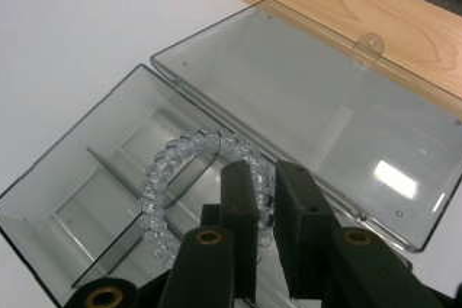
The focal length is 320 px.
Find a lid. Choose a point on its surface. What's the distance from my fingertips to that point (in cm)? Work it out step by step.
Where the fingertips would meet: pixel (256, 192), depth ≈ 11.2 cm
Lid: pixel (333, 111), depth ≈ 21.4 cm
Forward = object depth − fingertip depth = 21.4 − 11.2 = 10.2 cm
Right of the fingertips ≈ 6.0 cm
Down from the fingertips ≈ -4.9 cm
Total distance = √(forward² + right² + down²) = √(10.2² + 6.0² + (-4.9)²) = 12.8 cm
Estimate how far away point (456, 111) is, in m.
0.200
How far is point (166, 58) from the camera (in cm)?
24.2
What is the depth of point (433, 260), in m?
0.175
